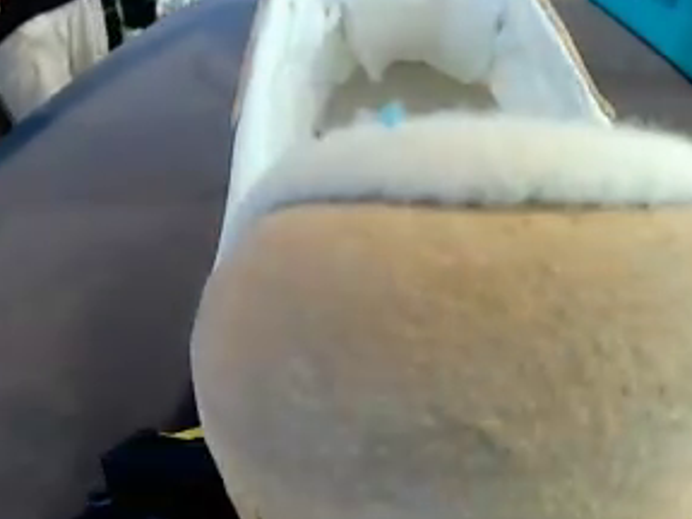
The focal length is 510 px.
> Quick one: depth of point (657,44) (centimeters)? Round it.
About 37 cm from the camera.
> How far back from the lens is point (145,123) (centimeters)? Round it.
Maybe 37 cm.
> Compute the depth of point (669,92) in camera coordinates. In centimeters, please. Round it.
Roughly 30 cm from the viewpoint.
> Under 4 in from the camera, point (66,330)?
No
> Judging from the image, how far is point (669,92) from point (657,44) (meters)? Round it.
Approximately 0.11 m.
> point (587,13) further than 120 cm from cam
No
